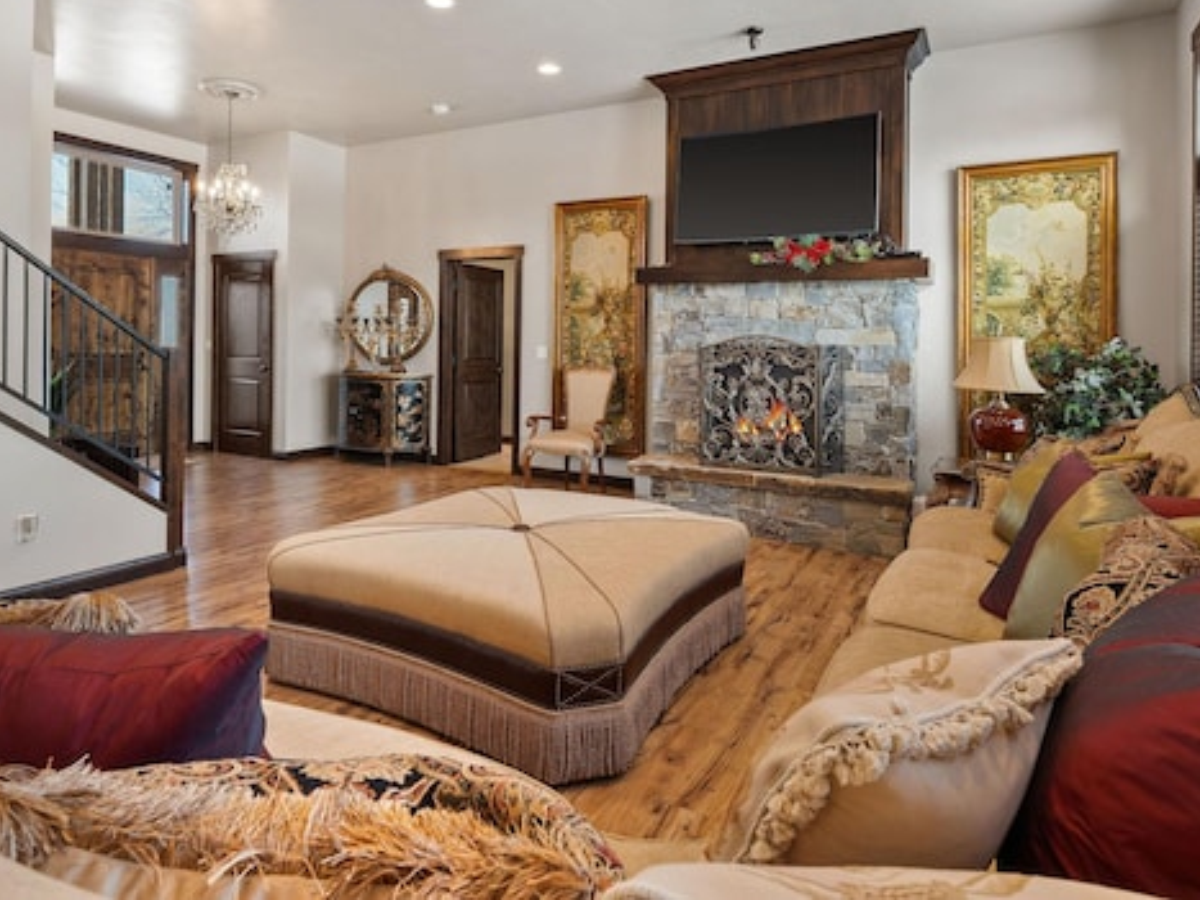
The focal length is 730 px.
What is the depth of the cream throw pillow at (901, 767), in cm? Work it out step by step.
Edge pixels: (722, 854), (1078, 649)
Real size ≈ 38.4 cm
Apparent size = √((1078 - 722)² + (854 - 649)²) = 411 px
Distance = focal length × real size / apparent size = 730 × 38.4 / 411 = 68.2 cm
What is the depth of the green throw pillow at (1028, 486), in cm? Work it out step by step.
Edge pixels: (1056, 440), (995, 535)
Real size ≈ 39.1 cm
Apparent size = √((1056 - 995)² + (535 - 440)²) = 113 px
Distance = focal length × real size / apparent size = 730 × 39.1 / 113 = 252.6 cm
